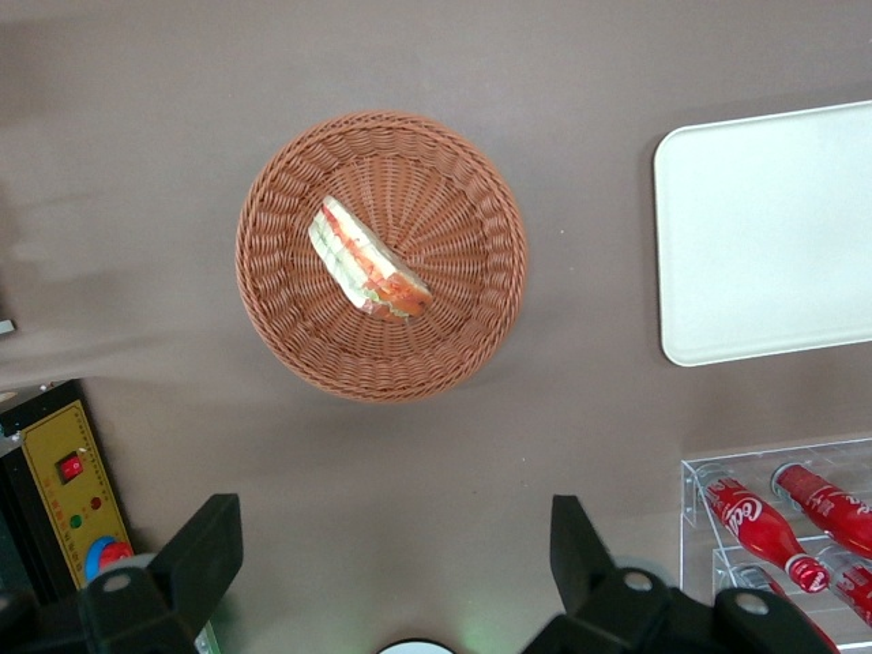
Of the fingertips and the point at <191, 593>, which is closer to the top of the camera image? the fingertips
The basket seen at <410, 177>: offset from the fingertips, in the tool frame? left 1.6 centimeters, up 14.9 centimeters, forward 42.1 centimeters
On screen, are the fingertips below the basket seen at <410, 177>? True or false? true
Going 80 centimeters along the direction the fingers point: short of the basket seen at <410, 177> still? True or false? false
